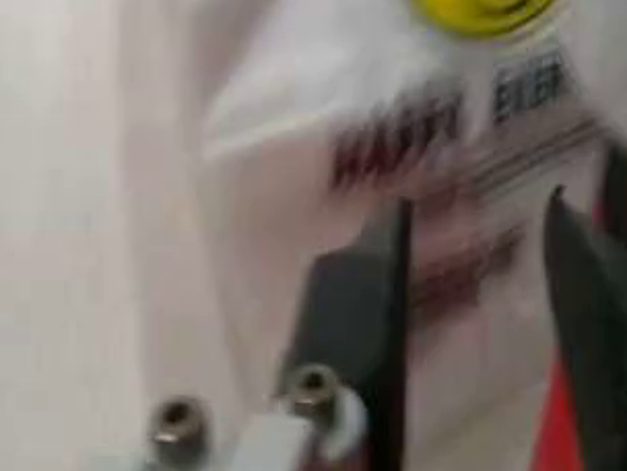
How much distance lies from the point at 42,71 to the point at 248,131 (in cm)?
10.6

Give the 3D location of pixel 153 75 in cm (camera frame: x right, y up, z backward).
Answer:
(-6.0, 4.6, -27.1)

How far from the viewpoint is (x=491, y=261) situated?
13.59 inches

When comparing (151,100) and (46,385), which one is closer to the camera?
(151,100)

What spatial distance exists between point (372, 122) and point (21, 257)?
17.4 centimetres

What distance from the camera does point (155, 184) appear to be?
0.280 m

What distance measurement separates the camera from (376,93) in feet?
1.012

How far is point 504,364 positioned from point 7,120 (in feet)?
0.863

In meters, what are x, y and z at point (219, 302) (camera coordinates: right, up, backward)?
(-0.039, -0.022, -0.297)

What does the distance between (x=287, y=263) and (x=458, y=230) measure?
90mm

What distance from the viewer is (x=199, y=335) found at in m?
0.295

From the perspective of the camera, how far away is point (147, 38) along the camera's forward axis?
0.874ft

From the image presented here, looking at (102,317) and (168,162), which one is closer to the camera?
(168,162)

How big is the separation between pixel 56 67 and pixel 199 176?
0.092 m

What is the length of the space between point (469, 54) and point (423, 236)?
0.071 meters

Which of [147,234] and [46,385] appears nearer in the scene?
[147,234]

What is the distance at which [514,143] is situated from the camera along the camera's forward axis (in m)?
0.338

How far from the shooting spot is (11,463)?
36.0 cm

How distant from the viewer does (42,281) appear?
34.7 centimetres

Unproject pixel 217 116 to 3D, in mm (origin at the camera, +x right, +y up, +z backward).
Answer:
(-38, 37, -286)

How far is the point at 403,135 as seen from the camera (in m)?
0.315
